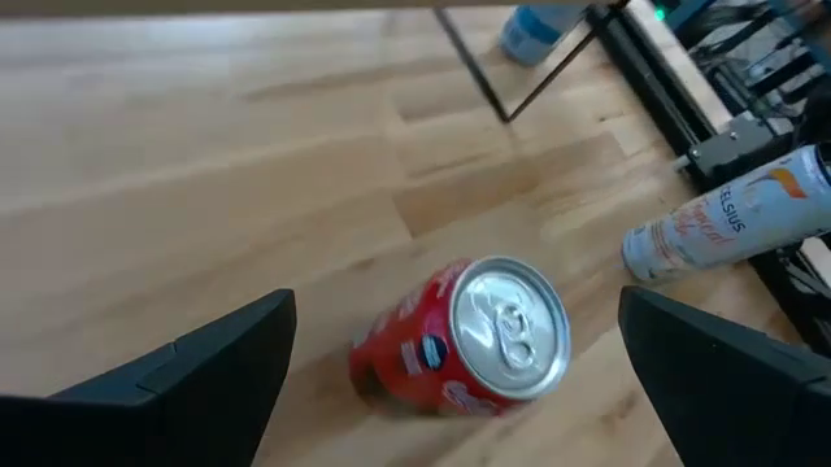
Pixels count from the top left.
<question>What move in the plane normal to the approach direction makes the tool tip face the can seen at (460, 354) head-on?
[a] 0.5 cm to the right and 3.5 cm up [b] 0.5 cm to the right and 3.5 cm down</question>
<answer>b</answer>
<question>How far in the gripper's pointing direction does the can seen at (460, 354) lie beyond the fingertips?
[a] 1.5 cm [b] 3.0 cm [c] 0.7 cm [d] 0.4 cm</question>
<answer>b</answer>
